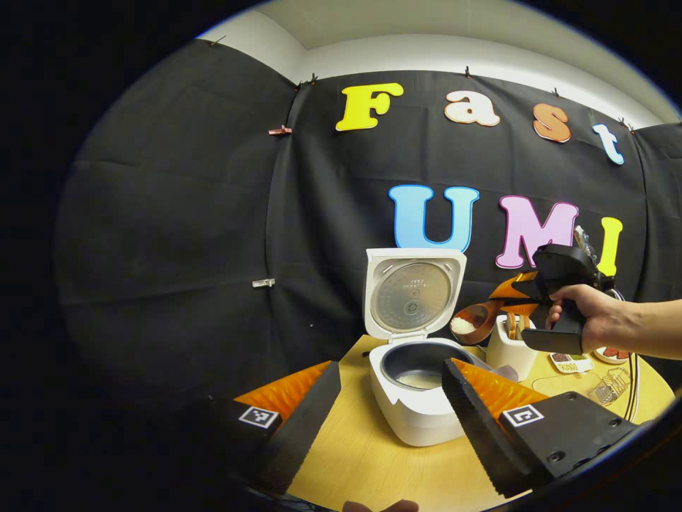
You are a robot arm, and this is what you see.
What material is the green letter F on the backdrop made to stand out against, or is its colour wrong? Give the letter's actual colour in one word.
Yellow
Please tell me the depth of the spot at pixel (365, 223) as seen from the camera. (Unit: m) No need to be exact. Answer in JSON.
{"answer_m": 0.84}
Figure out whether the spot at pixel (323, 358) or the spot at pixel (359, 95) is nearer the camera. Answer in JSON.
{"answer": "spot at pixel (359, 95)"}
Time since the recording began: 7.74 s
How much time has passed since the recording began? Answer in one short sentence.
7.74 seconds have passed since the recording began.
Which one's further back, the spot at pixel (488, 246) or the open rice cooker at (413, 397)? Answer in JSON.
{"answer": "spot at pixel (488, 246)"}
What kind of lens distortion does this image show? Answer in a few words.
Strong fisheye distortion
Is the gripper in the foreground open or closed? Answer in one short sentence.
The gripper is open.
